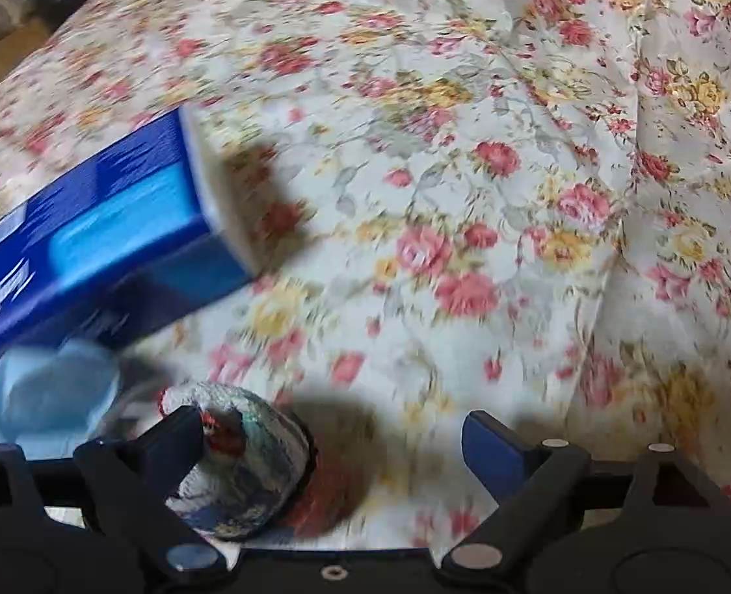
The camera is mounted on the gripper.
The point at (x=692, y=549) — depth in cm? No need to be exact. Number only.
5

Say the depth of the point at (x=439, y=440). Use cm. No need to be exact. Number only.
18

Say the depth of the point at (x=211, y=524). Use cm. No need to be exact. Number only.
12

